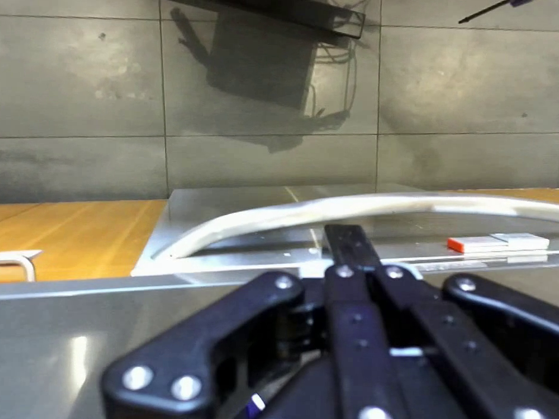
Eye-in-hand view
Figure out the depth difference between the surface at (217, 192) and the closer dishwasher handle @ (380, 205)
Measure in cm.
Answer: Just about 52.4 centimeters.
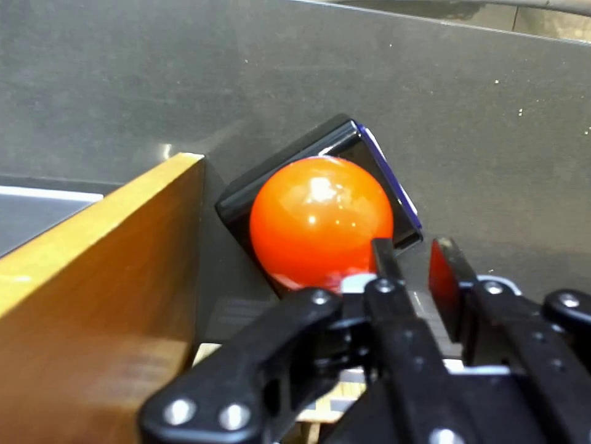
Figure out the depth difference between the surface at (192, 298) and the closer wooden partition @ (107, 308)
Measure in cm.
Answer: Just about 18.6 centimeters.
